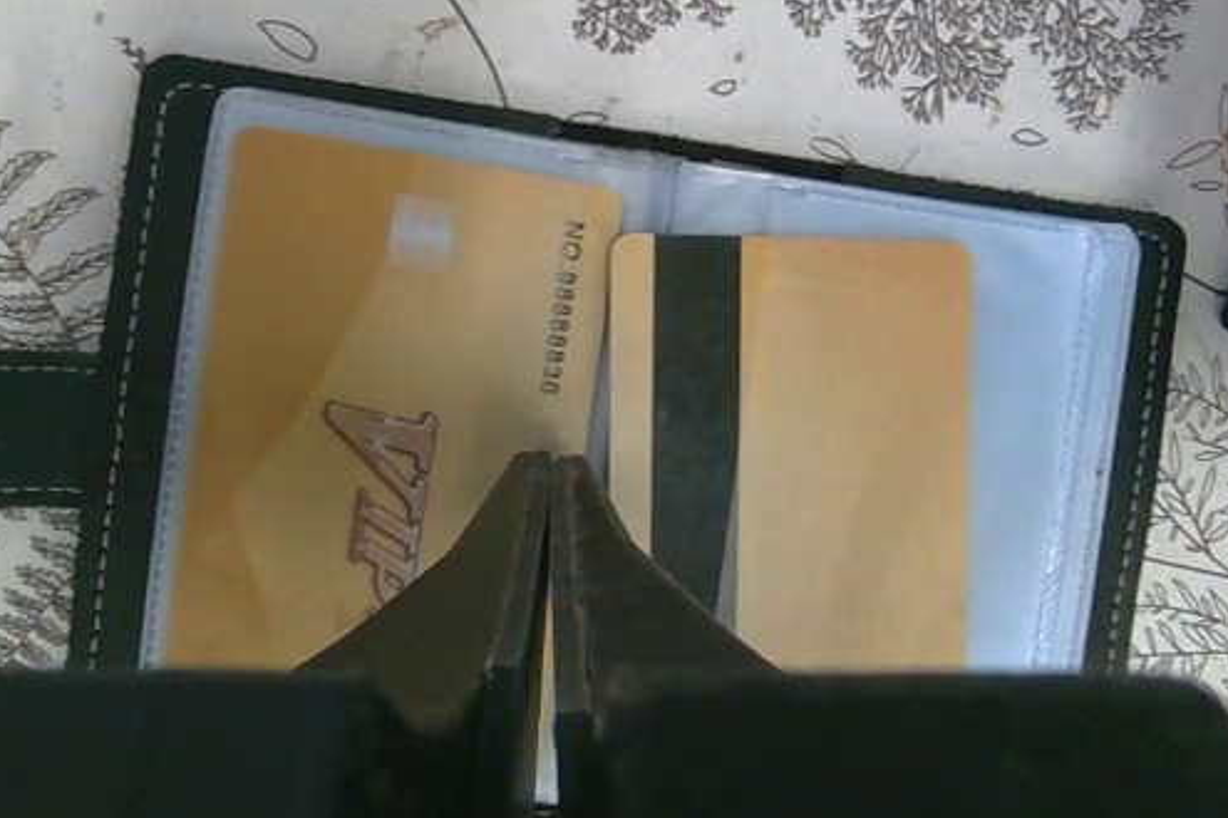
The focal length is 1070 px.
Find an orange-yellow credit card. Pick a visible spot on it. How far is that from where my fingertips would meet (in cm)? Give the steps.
Where the fingertips would meet: pixel (552, 478), depth ~ 14.9 cm
Orange-yellow credit card: pixel (405, 321), depth ~ 14.4 cm
Ahead = object depth - fingertip depth = 14.4 - 14.9 = -0.5 cm
Right of the fingertips ~ -2.0 cm
Down from the fingertips ~ -2.2 cm
Total distance = sqrt(ahead**2 + right**2 + down**2) = sqrt((-0.5)**2 + (-2.0)**2 + (-2.2)**2) = 3.0 cm
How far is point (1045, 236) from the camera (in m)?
0.158
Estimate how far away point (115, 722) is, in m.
0.033
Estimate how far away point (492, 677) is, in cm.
7.6
